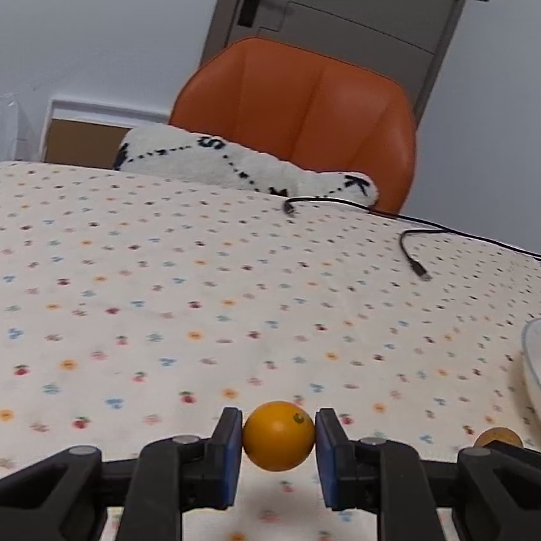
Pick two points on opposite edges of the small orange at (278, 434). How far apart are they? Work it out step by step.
Actual span ≈ 2.2 cm
Endpoints: (278, 401), (278, 471)
Apparent span = 471 − 401 = 70 px
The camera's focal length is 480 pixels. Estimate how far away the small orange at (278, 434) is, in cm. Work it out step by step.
Depth = focal length × actual span ÷ apparent span = 480 × 2.2 ÷ 70 = 15.1 cm
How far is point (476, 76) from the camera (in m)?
1.427
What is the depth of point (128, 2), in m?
1.279
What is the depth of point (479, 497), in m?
0.078
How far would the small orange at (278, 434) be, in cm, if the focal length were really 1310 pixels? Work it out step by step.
Depth = focal length × actual span ÷ apparent span = 1310 × 2.2 ÷ 70 = 41.2 cm
